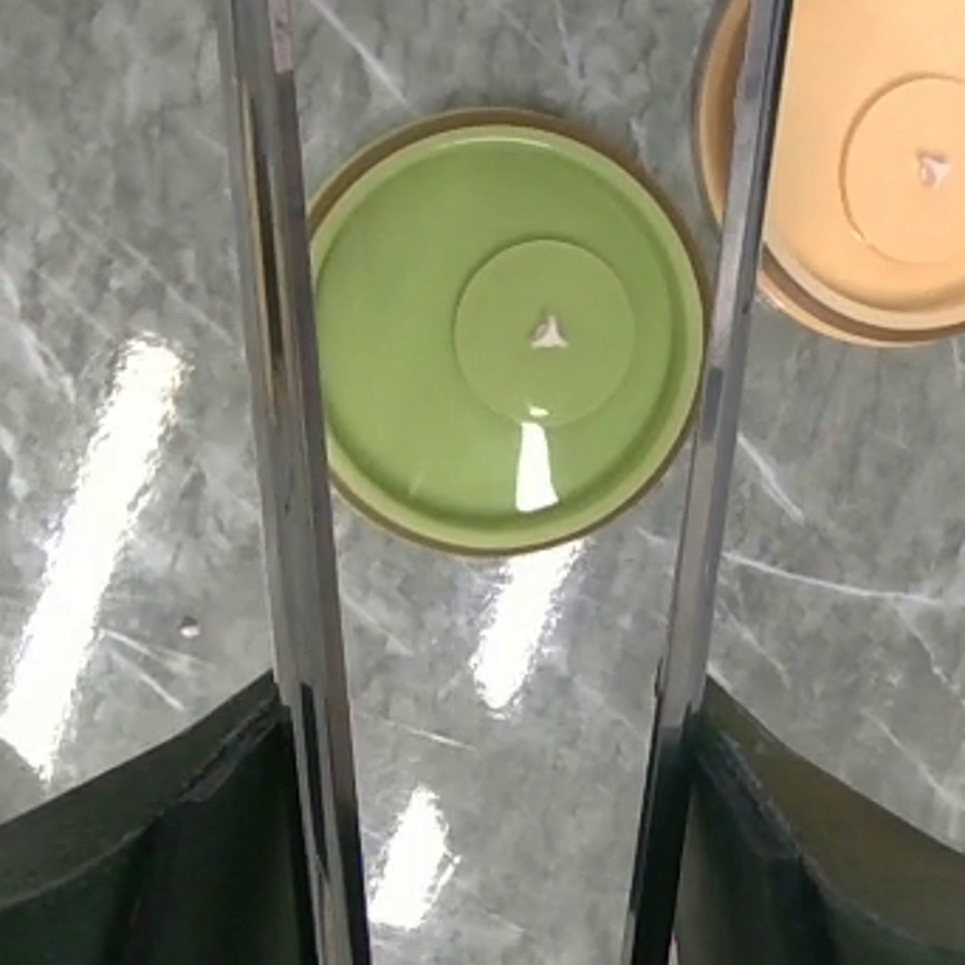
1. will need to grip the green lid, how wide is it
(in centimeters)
The green lid: about 9.7 centimeters.
